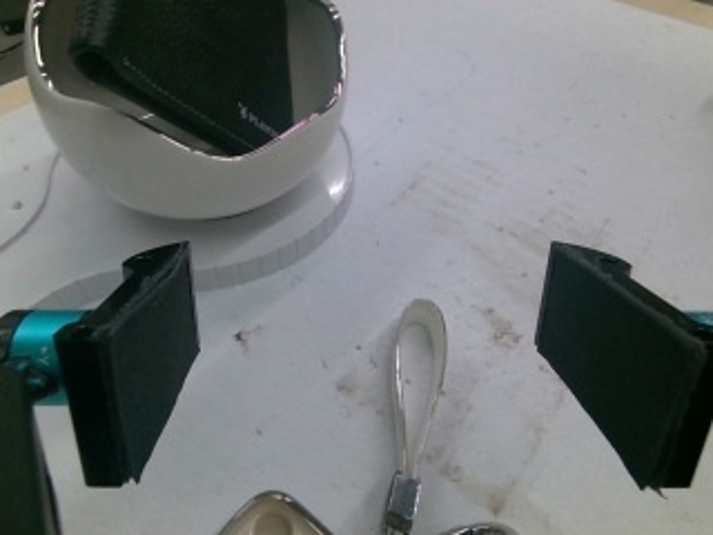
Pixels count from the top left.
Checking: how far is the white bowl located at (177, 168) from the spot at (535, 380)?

16.8 centimetres

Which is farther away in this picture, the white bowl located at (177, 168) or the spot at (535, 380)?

the spot at (535, 380)

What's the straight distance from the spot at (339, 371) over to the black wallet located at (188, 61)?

13.3 centimetres

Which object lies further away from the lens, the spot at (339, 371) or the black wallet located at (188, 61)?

the spot at (339, 371)

